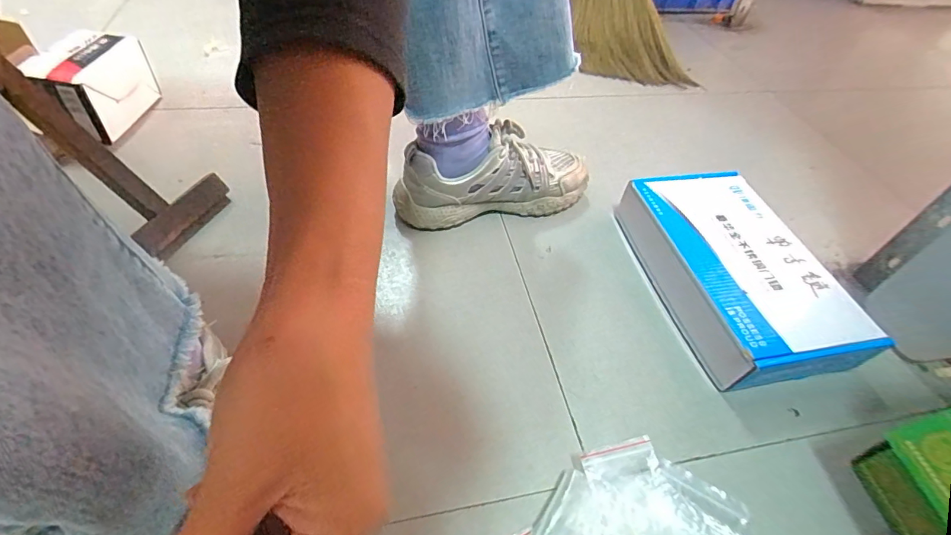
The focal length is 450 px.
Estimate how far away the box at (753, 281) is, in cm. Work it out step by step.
Edge pixels: (636, 179), (815, 376)
Real span: about 29.0 cm
Apparent span = sqrt((815 - 636)^2 + (376 - 179)^2) = 266 px
Distance = focal length * real span / apparent span = 450 * 29.0 / 266 = 49.1 cm
